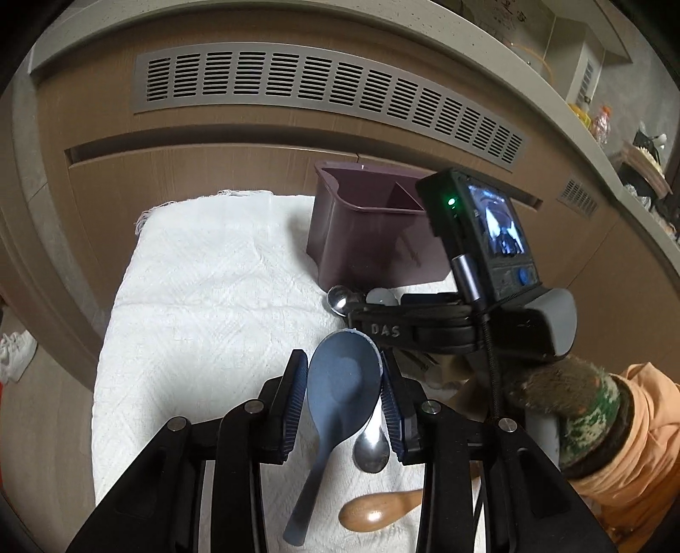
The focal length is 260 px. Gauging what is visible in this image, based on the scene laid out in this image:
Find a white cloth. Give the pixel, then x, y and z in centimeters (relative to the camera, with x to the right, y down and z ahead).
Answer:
[204, 298], at (-13.1, 1.0, 22.7)

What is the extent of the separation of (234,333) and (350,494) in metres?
0.164

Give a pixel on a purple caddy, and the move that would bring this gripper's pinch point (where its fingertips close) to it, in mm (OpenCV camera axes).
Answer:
(365, 238), offset (21, -77, 89)

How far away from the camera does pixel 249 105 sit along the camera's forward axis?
0.787ft

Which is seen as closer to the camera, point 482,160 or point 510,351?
point 510,351

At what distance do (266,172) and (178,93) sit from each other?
16.6cm

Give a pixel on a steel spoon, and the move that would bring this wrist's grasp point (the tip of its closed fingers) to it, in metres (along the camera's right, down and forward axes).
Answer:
[372, 450], offset (0.024, 0.091, 0.043)

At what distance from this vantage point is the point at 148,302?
0.205m

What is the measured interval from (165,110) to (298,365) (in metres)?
0.330

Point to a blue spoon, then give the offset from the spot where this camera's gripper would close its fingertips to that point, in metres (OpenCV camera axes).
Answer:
[342, 384], offset (0.001, 0.009, -0.019)

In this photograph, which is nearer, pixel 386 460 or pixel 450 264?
pixel 450 264

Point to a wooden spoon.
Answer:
(374, 513)

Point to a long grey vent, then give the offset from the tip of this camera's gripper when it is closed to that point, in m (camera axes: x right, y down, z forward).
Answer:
[327,92], offset (-0.016, -0.267, 0.116)

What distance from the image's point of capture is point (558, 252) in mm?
595

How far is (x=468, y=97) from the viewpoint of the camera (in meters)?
0.265

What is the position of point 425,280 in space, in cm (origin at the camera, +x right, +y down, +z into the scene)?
(10.4, -0.9, 31.2)

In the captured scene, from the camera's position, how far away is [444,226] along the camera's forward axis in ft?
0.433

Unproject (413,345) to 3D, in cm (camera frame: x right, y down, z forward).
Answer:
(4.1, 3.3, 14.3)

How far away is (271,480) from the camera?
143mm

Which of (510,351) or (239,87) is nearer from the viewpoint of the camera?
(510,351)

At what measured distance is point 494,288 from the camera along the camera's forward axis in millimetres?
113

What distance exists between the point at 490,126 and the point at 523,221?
0.264 meters

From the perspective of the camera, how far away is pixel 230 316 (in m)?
0.223
